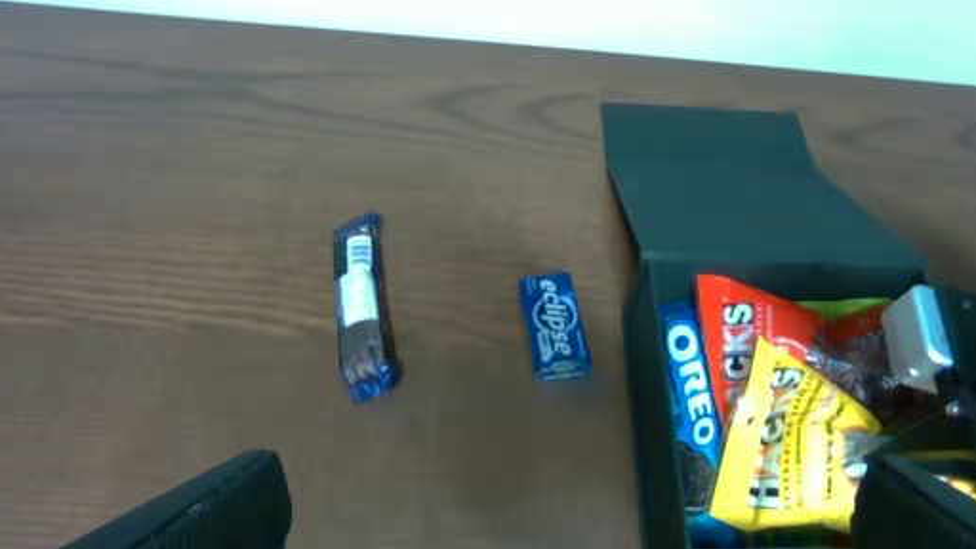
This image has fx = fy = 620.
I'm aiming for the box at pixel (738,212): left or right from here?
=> I'm going with right.
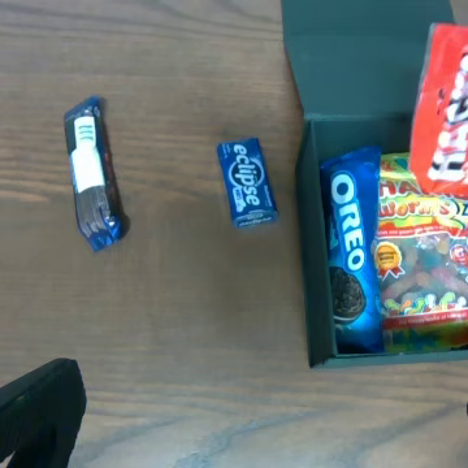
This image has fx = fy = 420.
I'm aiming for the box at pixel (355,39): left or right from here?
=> I'm going with right.
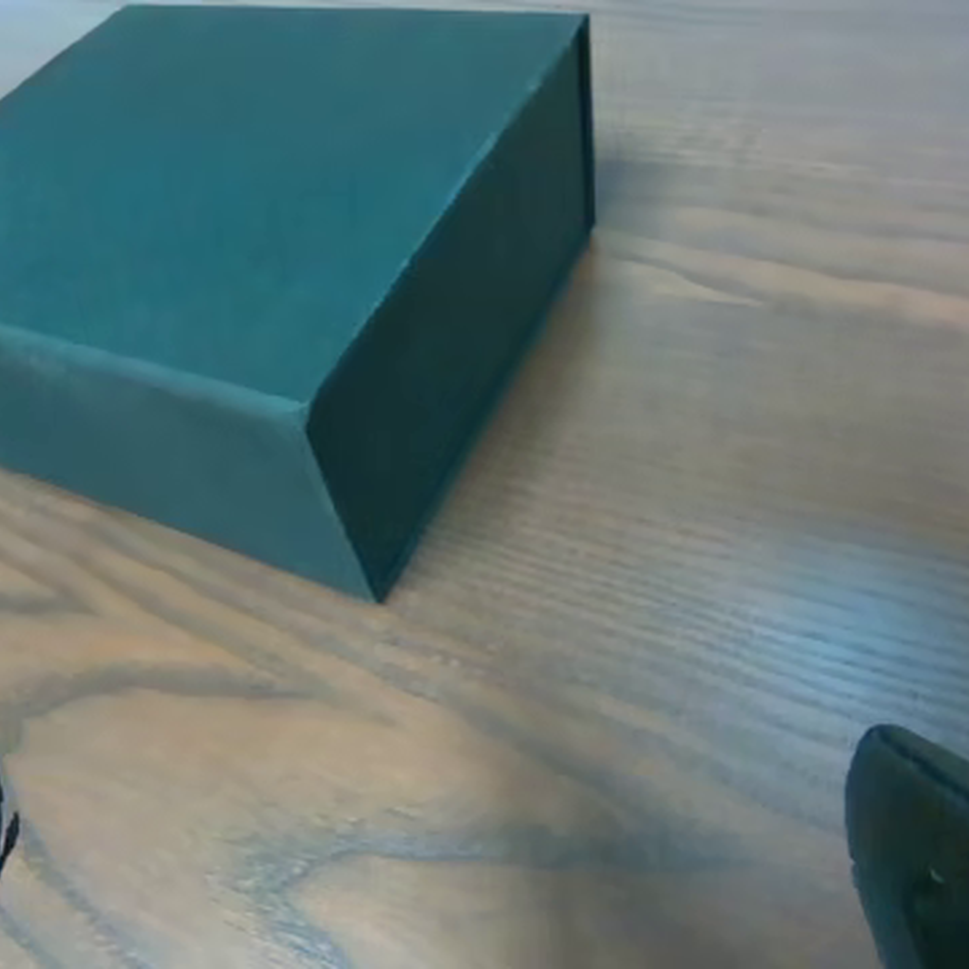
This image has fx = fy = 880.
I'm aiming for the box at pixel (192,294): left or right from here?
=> I'm going with left.
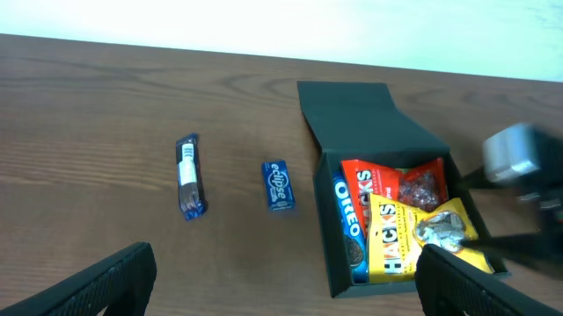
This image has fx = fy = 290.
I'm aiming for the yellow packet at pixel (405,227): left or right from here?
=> I'm going with right.
